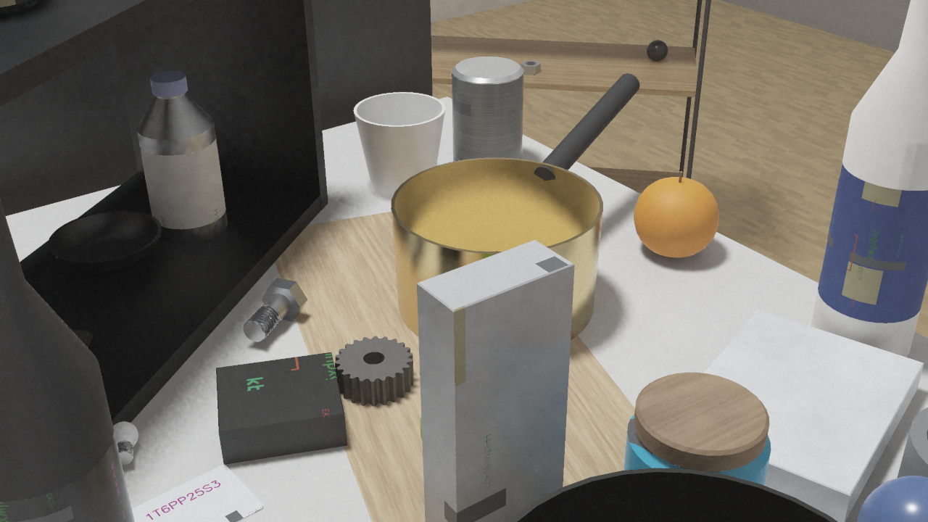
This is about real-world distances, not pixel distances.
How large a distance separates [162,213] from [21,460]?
0.498 metres

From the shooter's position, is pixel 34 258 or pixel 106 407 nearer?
pixel 106 407

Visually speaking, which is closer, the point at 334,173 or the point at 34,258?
the point at 34,258

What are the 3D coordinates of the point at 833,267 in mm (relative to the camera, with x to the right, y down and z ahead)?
(279, 5, 782)

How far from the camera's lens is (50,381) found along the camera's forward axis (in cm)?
45.2

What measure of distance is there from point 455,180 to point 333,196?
197 millimetres

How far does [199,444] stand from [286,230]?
282 mm

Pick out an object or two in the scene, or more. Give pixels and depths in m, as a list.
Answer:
- box [494,383]: 0.581 m

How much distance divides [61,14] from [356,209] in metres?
0.410

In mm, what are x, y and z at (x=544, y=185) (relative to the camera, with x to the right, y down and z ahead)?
(70, -65, 901)

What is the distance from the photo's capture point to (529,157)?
113.3 cm

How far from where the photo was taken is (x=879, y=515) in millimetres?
584

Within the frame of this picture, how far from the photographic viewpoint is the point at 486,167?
90.5 cm

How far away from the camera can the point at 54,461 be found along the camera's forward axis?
0.459m

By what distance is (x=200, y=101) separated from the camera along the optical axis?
3.299 feet

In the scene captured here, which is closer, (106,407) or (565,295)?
(106,407)

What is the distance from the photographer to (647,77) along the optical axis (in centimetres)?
189.1

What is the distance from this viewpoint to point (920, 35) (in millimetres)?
691
